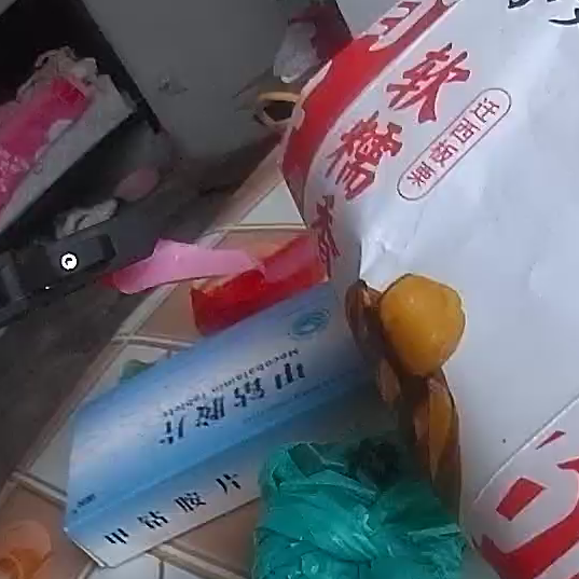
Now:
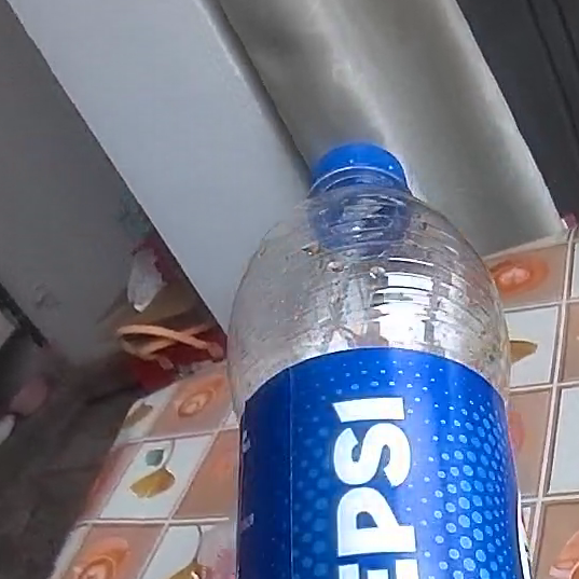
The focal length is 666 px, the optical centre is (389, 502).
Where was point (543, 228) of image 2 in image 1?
out of view
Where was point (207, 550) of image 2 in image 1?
hidden
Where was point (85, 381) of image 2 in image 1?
[201, 172]
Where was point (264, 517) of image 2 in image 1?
moved
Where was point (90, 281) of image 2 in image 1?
[224, 69]
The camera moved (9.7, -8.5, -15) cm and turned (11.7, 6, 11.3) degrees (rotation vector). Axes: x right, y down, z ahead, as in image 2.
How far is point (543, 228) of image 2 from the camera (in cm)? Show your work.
In image 1: out of view, so can't triangulate
Depth by eye ≈ 85.9 cm
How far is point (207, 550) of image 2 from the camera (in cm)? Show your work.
In image 1: hidden, so can't triangulate
Depth by eye ≈ 47.0 cm
